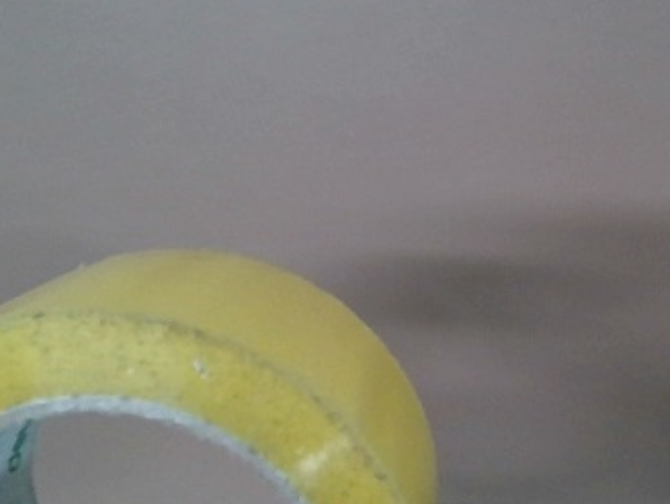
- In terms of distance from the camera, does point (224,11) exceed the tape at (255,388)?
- Yes
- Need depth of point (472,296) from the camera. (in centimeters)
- It's about 32.2 centimeters away.
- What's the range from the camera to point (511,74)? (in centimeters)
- Looks like 29.7 centimeters.
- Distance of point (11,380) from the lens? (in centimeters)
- Approximately 12.7 centimeters.
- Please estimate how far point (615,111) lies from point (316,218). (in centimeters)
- About 12.5 centimeters.
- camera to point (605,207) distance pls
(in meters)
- It's about 0.301 meters away.
